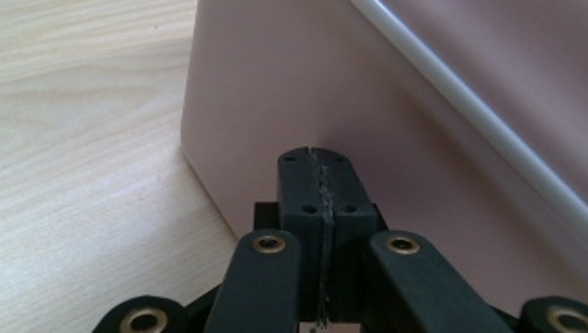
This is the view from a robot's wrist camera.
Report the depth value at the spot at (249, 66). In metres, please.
0.128 metres
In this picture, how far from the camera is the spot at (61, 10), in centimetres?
22.0 centimetres
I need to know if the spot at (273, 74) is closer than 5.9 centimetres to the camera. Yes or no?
no
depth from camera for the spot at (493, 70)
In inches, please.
2.8 inches
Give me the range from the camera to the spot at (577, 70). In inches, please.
3.1 inches
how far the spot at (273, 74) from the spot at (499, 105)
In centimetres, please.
6.4 centimetres
